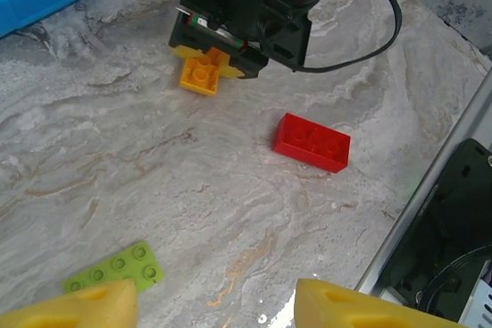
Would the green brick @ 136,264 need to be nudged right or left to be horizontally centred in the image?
right
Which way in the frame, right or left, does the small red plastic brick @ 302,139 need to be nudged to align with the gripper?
left
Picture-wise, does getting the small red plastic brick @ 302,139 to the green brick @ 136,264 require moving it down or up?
down
